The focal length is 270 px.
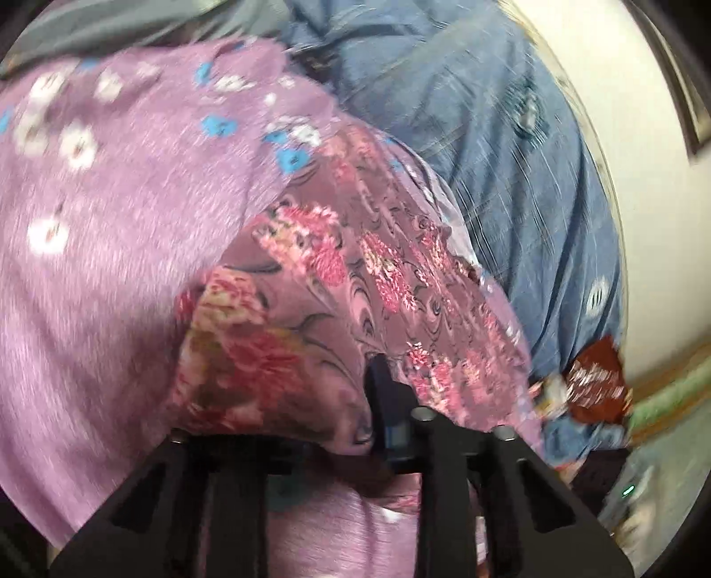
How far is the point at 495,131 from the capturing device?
36.2cm

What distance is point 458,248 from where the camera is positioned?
417 millimetres

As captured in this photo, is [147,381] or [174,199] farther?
[174,199]

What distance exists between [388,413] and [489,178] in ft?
1.541

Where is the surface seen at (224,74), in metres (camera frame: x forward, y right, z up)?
(0.156, -0.097, 0.178)

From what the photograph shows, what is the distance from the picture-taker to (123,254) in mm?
77

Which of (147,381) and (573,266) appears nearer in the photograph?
(147,381)

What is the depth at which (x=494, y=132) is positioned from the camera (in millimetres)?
363

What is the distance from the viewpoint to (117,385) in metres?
0.060

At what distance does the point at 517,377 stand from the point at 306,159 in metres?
0.532

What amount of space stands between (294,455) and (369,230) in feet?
0.466

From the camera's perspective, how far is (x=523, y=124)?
34.9cm

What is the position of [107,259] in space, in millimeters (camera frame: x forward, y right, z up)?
(71, -85, 11)

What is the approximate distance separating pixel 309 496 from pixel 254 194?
0.480 feet

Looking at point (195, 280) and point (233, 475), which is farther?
point (195, 280)

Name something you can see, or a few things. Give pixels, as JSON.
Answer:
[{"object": "dark red foil packet", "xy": [595, 381]}]

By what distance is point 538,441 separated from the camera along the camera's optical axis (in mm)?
447

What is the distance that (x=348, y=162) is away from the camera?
0.192 metres
